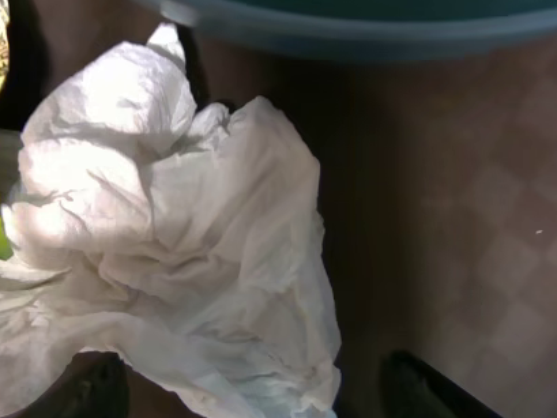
Given point (x=53, y=380) and point (x=493, y=131), the farther one from the lens is point (x=493, y=131).
Of point (x=189, y=225) and point (x=339, y=93), nearest the camera position is point (x=189, y=225).
The depth at point (x=342, y=296) is 0.110 metres.
The distance from the camera to point (x=505, y=345) is 0.110 metres.
